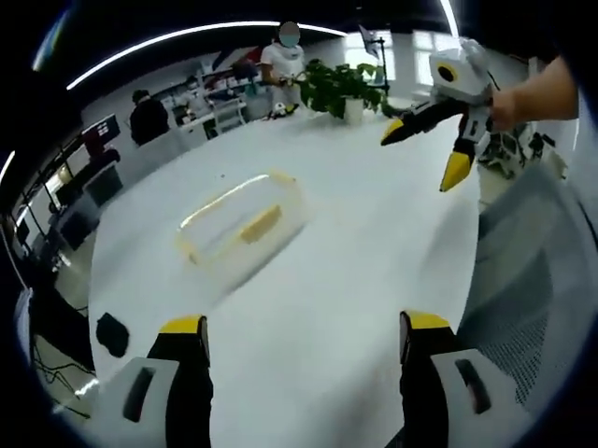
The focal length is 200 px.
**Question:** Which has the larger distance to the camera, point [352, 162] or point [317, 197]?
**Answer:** Point [352, 162]

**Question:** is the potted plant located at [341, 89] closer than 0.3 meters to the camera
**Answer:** No

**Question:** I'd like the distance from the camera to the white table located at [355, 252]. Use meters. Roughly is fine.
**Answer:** About 0.26 meters

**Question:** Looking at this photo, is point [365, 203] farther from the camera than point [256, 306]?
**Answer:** Yes

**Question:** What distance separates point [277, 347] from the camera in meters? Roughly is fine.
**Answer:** About 0.18 meters

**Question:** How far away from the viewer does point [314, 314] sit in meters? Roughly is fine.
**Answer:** About 0.21 meters

